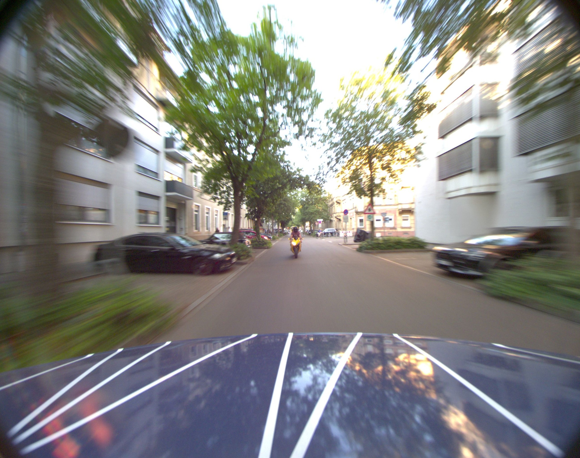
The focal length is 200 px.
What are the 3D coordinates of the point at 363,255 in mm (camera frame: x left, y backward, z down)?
(-4580, -12891, 1505)

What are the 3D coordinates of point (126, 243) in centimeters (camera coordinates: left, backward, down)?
(567, -702, 41)

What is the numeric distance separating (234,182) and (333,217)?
155 feet

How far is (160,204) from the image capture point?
13380 mm

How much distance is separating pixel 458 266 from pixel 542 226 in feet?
23.9

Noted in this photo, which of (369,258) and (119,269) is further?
(369,258)

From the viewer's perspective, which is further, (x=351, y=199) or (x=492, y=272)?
(x=351, y=199)

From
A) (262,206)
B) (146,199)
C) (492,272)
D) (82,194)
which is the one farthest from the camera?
(262,206)

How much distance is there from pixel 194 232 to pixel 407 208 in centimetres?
3001

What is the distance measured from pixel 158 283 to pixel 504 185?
53.7ft

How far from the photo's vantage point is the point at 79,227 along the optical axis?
27.1 feet

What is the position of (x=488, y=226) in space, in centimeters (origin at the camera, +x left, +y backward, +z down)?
(-1123, -1157, -26)

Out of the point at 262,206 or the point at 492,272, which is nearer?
the point at 492,272

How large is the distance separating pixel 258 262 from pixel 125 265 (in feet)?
17.3

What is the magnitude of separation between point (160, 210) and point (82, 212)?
16.0ft

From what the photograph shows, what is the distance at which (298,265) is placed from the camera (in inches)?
365

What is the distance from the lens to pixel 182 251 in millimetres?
6925

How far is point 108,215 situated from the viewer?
9.74 ft

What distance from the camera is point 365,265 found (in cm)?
923

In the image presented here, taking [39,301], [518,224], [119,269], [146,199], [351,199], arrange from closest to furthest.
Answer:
[39,301]
[119,269]
[518,224]
[146,199]
[351,199]

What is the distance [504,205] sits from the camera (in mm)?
10644

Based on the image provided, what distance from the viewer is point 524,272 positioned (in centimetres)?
422

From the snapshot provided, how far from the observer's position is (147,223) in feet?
40.5
